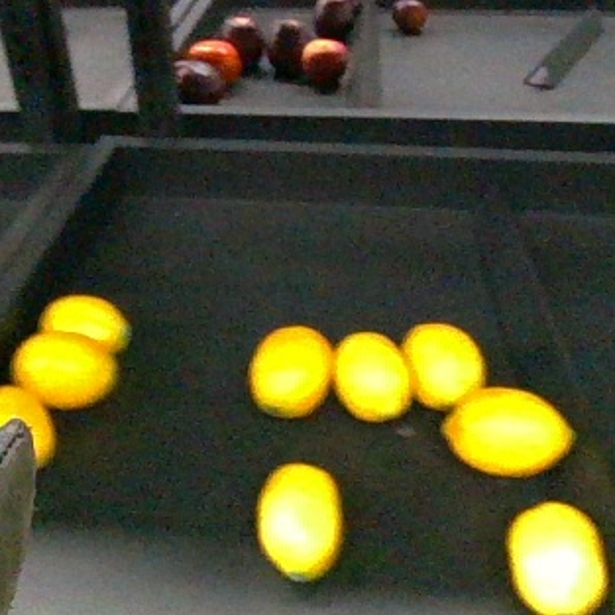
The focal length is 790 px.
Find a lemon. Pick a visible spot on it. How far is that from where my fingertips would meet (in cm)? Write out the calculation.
Where the fingertips would meet: pixel (352, 454), depth: about 10.0 cm
Lemon: pixel (502, 431), depth: about 58.8 cm
Forward = object depth - fingertip depth = 58.8 - 10.0 = 48.8 cm
Right of the fingertips: about 15.0 cm
Down from the fingertips: about 9.2 cm
Distance = sqrt(forward^2 + right^2 + down^2) = sqrt(48.8^2 + 15.0^2 + 9.2^2) = 51.9 cm
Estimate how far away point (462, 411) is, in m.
0.617
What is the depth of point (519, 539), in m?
0.518
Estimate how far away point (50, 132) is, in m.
0.960
